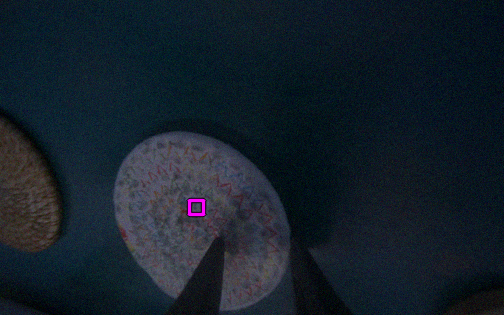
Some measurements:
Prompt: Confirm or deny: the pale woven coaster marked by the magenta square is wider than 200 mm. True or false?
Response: false

